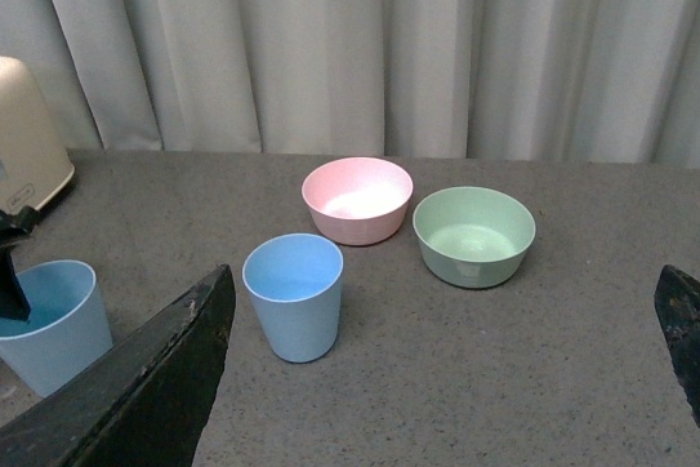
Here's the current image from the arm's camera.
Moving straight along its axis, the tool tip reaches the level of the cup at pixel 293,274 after 260 mm.
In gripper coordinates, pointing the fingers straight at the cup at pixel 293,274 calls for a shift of 95 mm left and 235 mm down.
